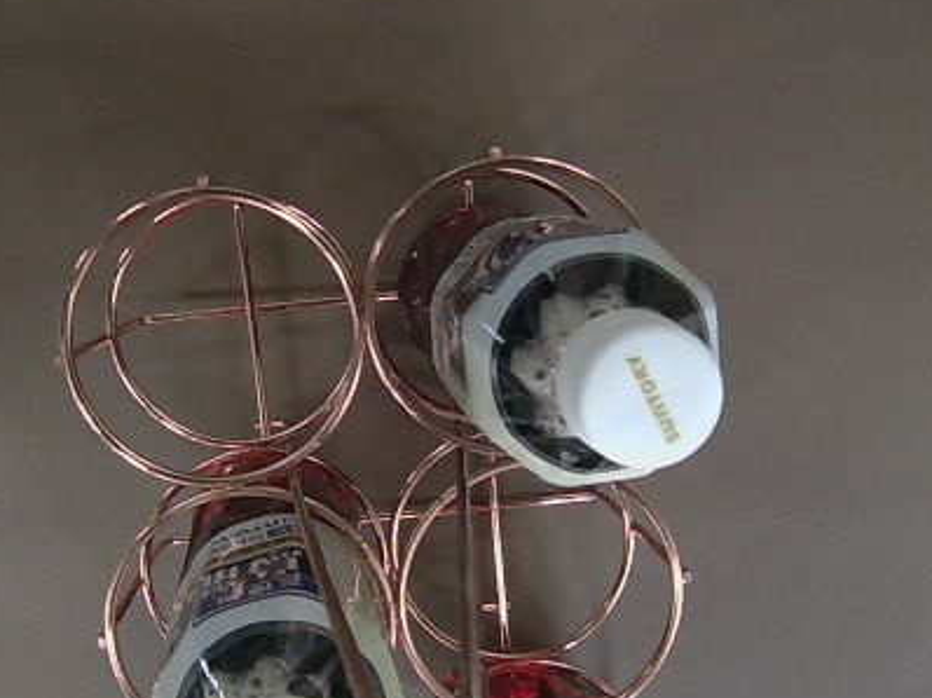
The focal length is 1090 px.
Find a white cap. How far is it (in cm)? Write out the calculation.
Position in the image: (635, 382)
Endpoints: (569, 335), (705, 438)
Apparent size = sqrt((705 - 569)^2 + (438 - 335)^2) = 171 px
Real size: about 3.7 cm
Distance from the camera = focal length * real size / apparent size = 1090 * 3.7 / 171 = 23.6 cm
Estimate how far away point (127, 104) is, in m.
0.428
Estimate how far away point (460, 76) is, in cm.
41.6
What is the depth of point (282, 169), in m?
0.427
